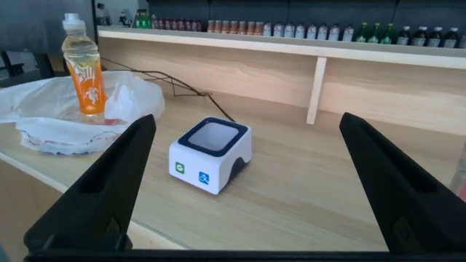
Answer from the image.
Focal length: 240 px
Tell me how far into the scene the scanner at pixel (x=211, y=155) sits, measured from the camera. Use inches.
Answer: around 13.2 inches
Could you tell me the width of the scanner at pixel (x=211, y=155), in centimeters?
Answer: around 11.0 centimeters
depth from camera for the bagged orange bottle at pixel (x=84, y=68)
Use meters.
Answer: around 0.512 meters
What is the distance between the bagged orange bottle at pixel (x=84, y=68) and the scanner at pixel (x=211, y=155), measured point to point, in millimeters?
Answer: around 386 millimeters
